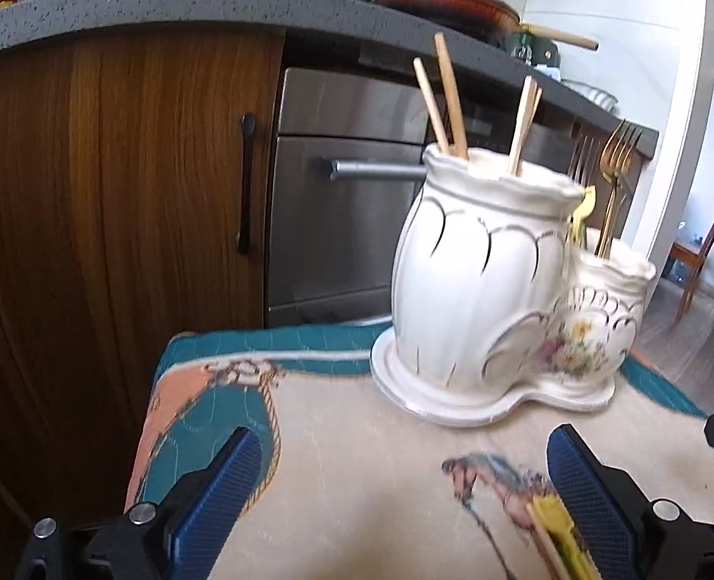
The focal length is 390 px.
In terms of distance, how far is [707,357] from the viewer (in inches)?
55.44

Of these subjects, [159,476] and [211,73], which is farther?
[211,73]

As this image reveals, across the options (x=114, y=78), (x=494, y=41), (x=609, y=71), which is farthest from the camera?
(x=609, y=71)

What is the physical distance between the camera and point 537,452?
0.21m

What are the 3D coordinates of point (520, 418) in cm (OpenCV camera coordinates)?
(10.8, 8.5, 23.2)

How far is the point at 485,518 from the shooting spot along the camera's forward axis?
0.17 meters

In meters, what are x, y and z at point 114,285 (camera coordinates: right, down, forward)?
(-0.263, -0.011, 0.362)

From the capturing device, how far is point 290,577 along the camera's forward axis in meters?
0.13

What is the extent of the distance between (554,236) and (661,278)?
3.27 m

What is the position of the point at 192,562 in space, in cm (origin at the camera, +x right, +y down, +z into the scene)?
(-3.8, 5.7, 6.3)

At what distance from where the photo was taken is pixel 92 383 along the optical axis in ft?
1.26

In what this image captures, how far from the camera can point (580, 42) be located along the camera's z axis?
0.67m

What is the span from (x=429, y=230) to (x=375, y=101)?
0.32 metres

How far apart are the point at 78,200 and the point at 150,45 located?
0.16 meters

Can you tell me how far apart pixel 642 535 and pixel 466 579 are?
11.7 centimetres

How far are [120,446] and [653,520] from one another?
57.3 centimetres

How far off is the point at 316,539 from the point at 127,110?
1.239ft

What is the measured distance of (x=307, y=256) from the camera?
483mm

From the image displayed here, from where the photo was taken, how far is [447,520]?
0.537 ft

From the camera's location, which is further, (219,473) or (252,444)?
(252,444)

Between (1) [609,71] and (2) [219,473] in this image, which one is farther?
(1) [609,71]

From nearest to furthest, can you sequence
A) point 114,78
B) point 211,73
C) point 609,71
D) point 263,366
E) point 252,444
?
1. point 252,444
2. point 263,366
3. point 114,78
4. point 211,73
5. point 609,71

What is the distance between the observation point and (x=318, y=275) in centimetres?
50.5
